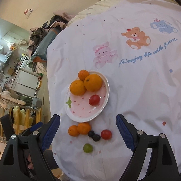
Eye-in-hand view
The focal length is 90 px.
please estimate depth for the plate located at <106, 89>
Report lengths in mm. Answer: roughly 272 millimeters
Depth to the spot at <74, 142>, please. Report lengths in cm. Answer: roughly 26.8 centimeters
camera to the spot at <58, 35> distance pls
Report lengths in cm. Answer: roughly 60.0 centimeters
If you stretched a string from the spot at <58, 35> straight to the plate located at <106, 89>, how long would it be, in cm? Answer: roughly 66.7 centimeters
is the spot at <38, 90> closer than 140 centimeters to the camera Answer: no
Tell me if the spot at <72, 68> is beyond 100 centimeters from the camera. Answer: no
